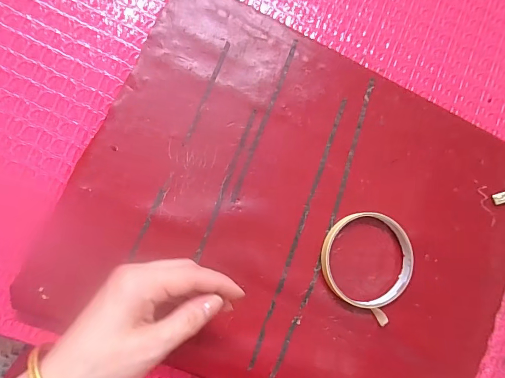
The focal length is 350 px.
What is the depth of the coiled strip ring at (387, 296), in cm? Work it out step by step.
Edge pixels: (326, 234), (407, 286)
Actual size ≈ 8.5 cm
Size in the image = √((407 - 326)² + (286 - 234)²) = 96 px
Depth = focal length · actual size / size in the image = 350 · 8.5 / 96 = 31.0 cm
